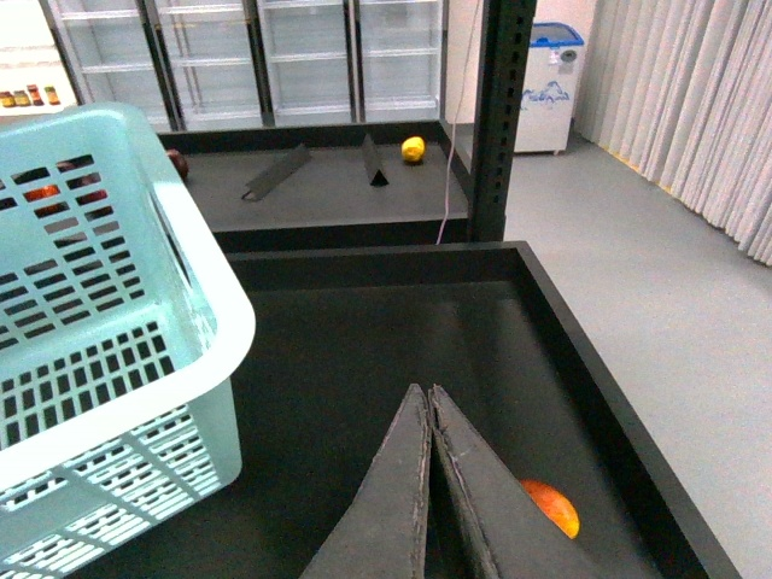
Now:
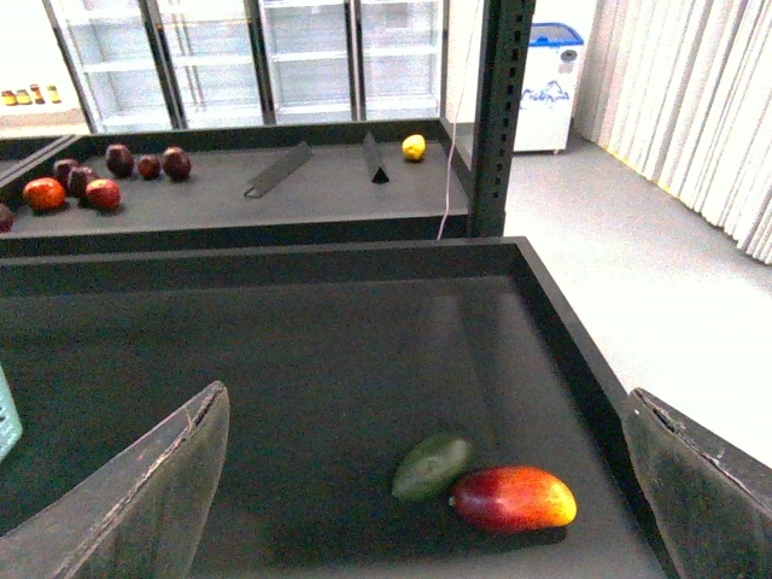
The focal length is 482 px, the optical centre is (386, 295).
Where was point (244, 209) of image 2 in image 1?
[242, 213]
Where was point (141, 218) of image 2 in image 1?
hidden
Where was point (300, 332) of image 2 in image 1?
[299, 338]
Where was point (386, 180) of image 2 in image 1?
[385, 183]
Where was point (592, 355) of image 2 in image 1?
[594, 362]
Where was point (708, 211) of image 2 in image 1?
[709, 213]
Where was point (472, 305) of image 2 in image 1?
[472, 311]
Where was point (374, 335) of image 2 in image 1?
[373, 342]
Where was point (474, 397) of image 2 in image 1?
[474, 405]
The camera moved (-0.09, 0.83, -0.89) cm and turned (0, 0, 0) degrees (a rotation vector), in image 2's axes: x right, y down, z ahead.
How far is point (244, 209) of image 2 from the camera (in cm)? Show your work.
Match in image 1: (242, 213)
Lens distortion: small
With the camera's turn undone = (242, 213) rotated by (0, 0, 0) degrees = (242, 213)
Disparity in y = 213 − 209 = 4 px, too small to triangulate
Estimated depth ≈ 115.3 cm
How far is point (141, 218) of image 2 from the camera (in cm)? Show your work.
Match in image 1: hidden, so can't triangulate
Estimated depth ≈ 112.2 cm
